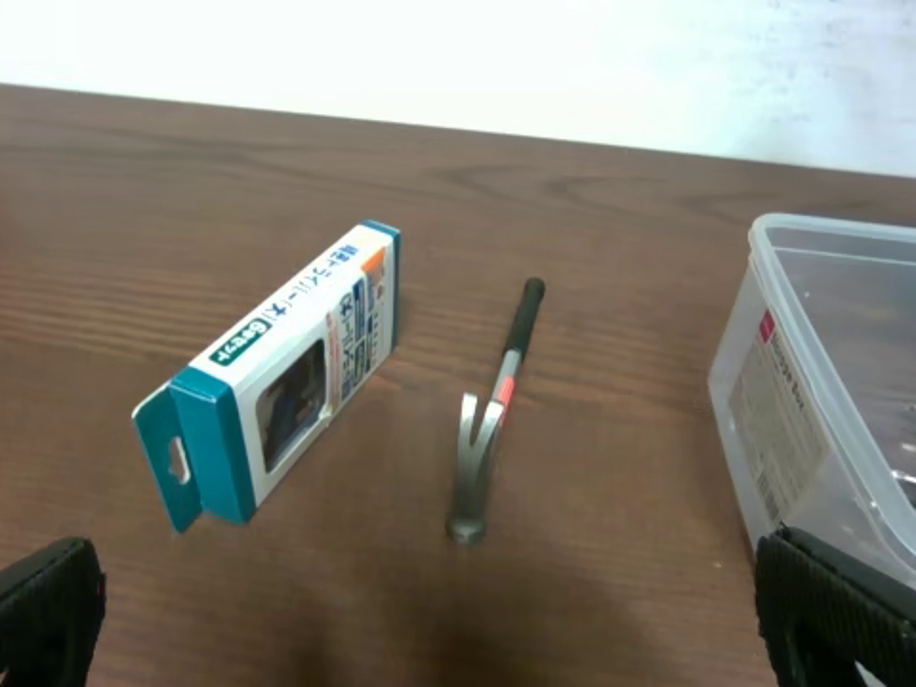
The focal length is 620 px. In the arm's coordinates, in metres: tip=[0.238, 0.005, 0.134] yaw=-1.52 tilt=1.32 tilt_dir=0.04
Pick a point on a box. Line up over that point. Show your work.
Box: at (229, 422)
Spot straight below the gripper: below the picture
Error right in the picture ≈ -0.073 m
Error up in the picture ≈ 0.101 m
Picture right, in the arm's axes = (cos(yaw), sin(yaw)) = (cos(-1.52), sin(-1.52)) = (0.051, -0.999)
Picture up, in the arm's axes = (-sin(yaw), cos(yaw)) = (0.999, 0.051)
Move = error right · picture right + error up · picture up = -0.073 · (0.051, -0.999) + 0.101 · (0.999, 0.051) = (0.097, 0.078) m
New position = tip + move = (0.238, 0.005) + (0.097, 0.078) = (0.335, 0.083) m
Length of the move = √(0.097² + 0.078²) = 0.124 m
Lined up to begin with (within 0.02 m)? 0.124 ≥ 0.02, so no
